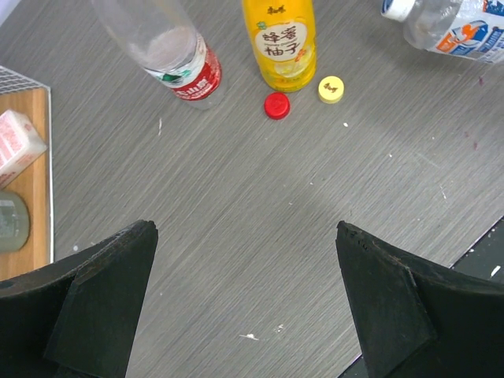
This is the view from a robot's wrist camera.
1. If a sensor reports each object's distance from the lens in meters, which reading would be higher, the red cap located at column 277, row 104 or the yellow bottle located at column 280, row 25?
the red cap
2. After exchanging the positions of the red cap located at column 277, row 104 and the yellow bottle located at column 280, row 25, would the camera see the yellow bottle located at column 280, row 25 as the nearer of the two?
no
